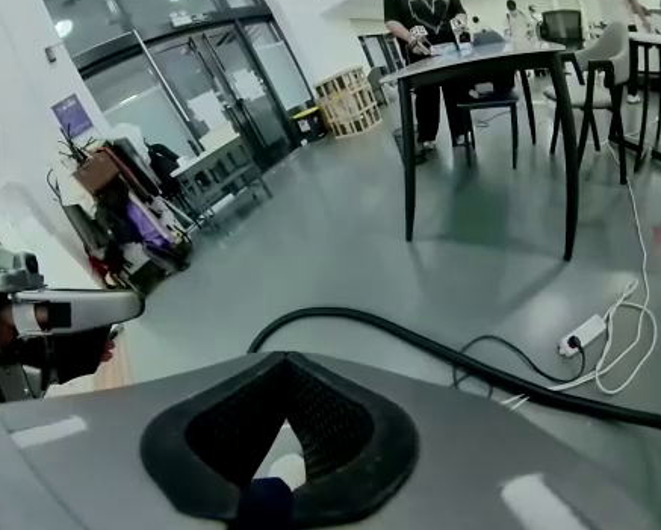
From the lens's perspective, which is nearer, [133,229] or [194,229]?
[133,229]

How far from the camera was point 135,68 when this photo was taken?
5.368 feet

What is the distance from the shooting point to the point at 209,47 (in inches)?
87.41

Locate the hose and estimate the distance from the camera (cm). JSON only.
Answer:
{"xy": [448, 352], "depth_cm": 68.7}

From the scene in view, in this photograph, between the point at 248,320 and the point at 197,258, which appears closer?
the point at 248,320

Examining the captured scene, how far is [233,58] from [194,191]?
8.568ft

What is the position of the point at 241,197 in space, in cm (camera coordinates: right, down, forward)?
(-119.8, -90.8, 284.5)

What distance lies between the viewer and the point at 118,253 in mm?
1767

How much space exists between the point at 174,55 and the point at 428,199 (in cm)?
371.8

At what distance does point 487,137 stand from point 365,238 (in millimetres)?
1504

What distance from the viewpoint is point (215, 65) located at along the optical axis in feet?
7.812

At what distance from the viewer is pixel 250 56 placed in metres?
2.739

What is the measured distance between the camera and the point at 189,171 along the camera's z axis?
1660 millimetres

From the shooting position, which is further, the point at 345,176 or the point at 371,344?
the point at 345,176

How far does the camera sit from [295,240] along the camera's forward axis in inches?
61.17

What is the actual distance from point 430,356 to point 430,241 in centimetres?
56.6

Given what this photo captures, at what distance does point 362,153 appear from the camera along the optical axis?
2.340 meters

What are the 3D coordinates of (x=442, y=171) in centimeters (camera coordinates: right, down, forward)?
(80.6, -62.9, 149.3)
